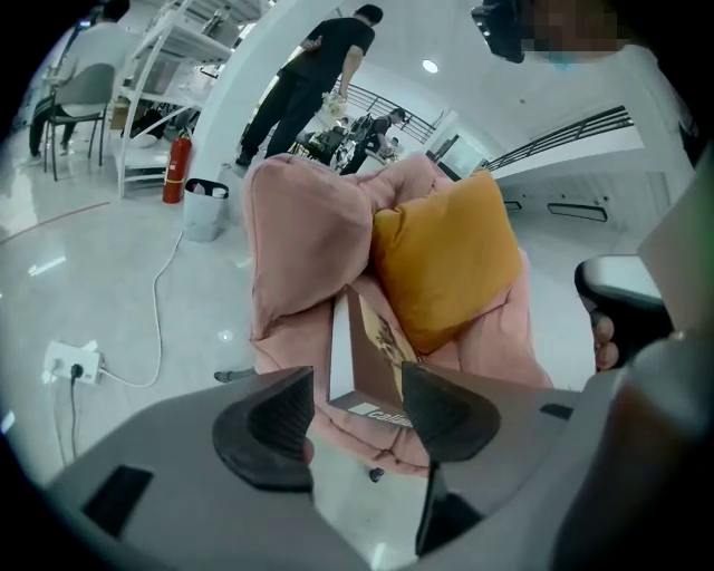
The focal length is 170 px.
Seen from the camera, which is farther off, the pink seat at (300, 234) or the book at (374, 346)? Format: JSON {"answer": "book"}
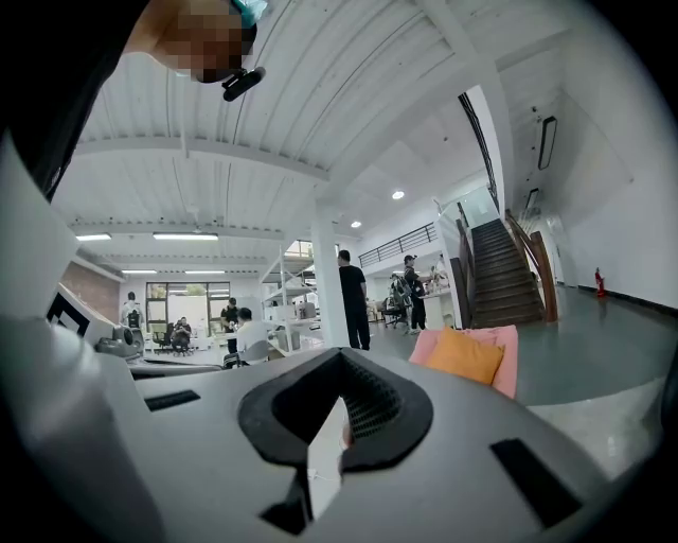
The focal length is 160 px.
Seen from the camera, which is farther off, the spot at pixel (433, 209) or the spot at pixel (389, 310)? Format: JSON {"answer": "spot at pixel (433, 209)"}
